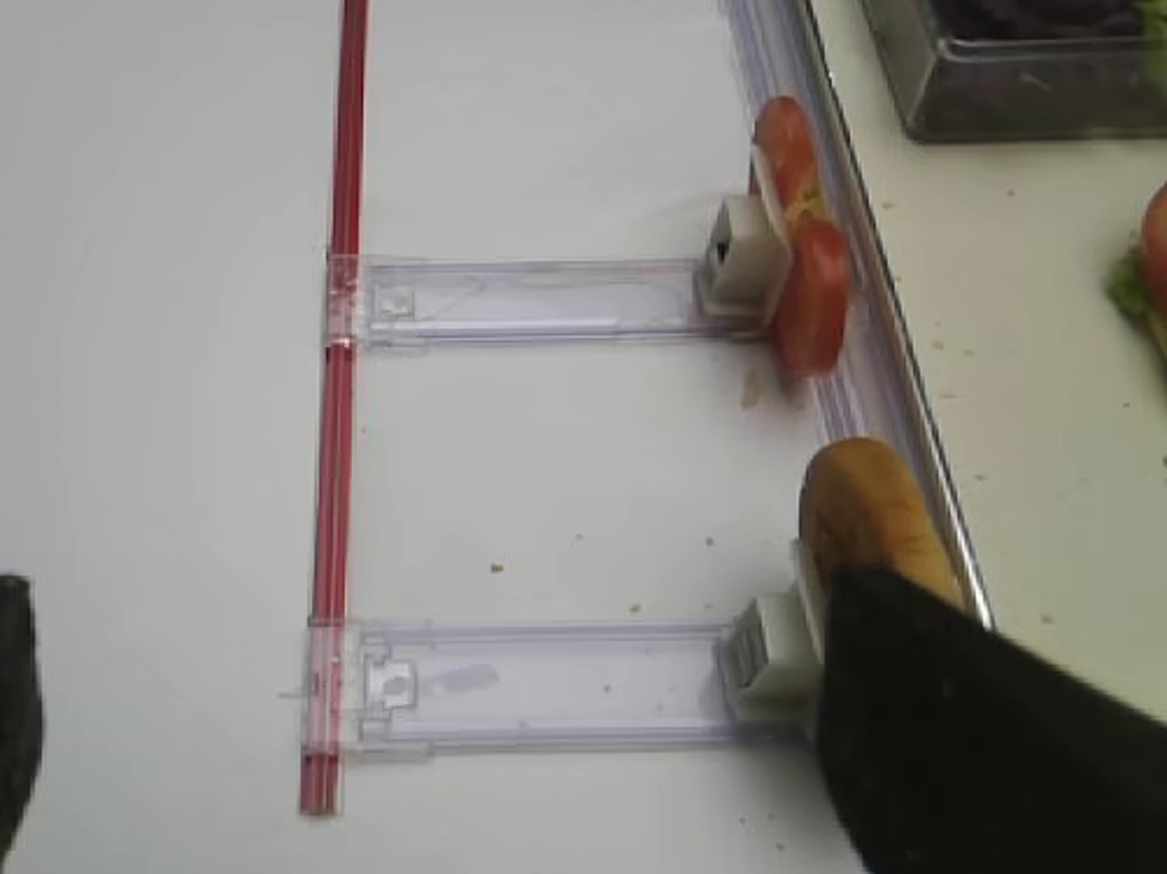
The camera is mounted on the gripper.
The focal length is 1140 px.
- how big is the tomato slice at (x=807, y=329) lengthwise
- close to 1.9 in
